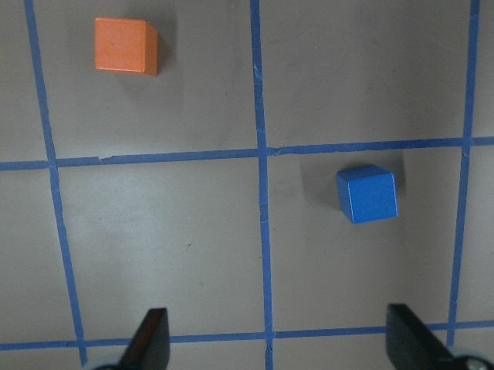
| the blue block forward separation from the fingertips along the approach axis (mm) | 217 |
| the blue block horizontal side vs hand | right |
